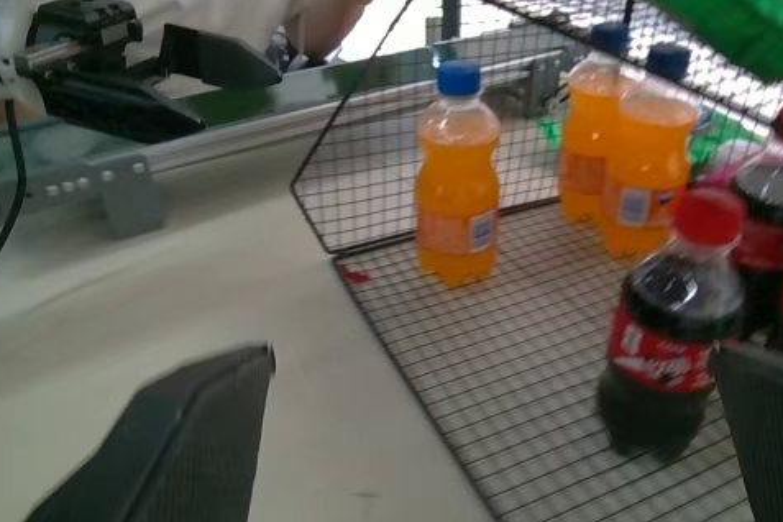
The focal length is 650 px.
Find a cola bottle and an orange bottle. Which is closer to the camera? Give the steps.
Cola bottle: at (680, 306), depth ≈ 31.2 cm
Orange bottle: at (457, 186), depth ≈ 45.0 cm
Comparison: 31.2 < 45.0
Closer: cola bottle
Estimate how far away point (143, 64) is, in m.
0.396
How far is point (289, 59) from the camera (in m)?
0.975
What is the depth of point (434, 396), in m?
0.415
